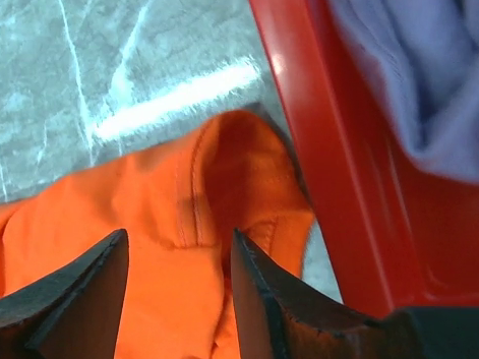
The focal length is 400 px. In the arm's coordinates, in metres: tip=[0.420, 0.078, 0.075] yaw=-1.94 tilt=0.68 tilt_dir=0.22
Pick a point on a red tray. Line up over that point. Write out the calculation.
Red tray: at (413, 237)
Spot straight below the gripper: (200, 219)
Error right in the picture ≈ 0.083 m
Error up in the picture ≈ -0.010 m
Picture right, in the arm's axes = (cos(yaw), sin(yaw)) = (cos(-1.94), sin(-1.94)) = (-0.361, -0.933)
Picture up, in the arm's axes = (-sin(yaw), cos(yaw)) = (0.933, -0.361)
Move = error right * picture right + error up * picture up = 0.083 * (-0.361, -0.933) + (-0.010) * (0.933, -0.361) = (-0.039, -0.074) m
New position = tip + move = (0.420, 0.078) + (-0.039, -0.074) = (0.381, 0.004) m
Length of the move = sqrt((-0.039)^2 + (-0.074)^2) = 0.084 m
Lined up before the move (within 0.02 m)? 0.084 >= 0.02, so no
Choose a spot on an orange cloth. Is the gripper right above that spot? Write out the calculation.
Orange cloth: at (178, 194)
Spot straight below the gripper: (200, 219)
Error right in the picture ≈ -0.009 m
Error up in the picture ≈ 0.010 m
Picture right, in the arm's axes = (cos(yaw), sin(yaw)) = (cos(-1.94), sin(-1.94)) = (-0.361, -0.933)
Picture up, in the arm's axes = (-sin(yaw), cos(yaw)) = (0.933, -0.361)
Move = error right * picture right + error up * picture up = -0.009 * (-0.361, -0.933) + 0.010 * (0.933, -0.361) = (0.013, 0.005) m
New position = tip + move = (0.420, 0.078) + (0.013, 0.005) = (0.433, 0.083) m
Length of the move = sqrt(0.013^2 + 0.005^2) = 0.014 m
Lined up (within 0.02 m)? 0.014 < 0.02, so yes
